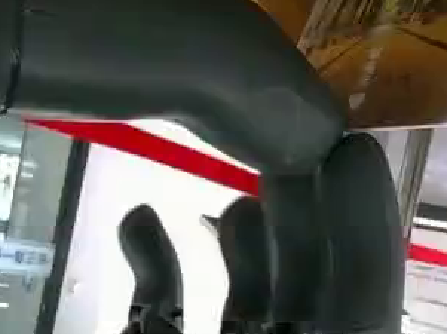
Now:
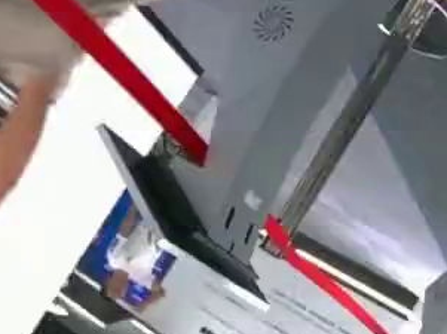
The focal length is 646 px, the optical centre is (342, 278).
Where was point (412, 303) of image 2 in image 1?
out of view
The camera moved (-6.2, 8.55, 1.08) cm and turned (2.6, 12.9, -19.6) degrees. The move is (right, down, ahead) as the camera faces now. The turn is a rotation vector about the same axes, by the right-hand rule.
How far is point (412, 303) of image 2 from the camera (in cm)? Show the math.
Match in image 1: out of view, so can't triangulate
Depth ≈ 766.0 cm
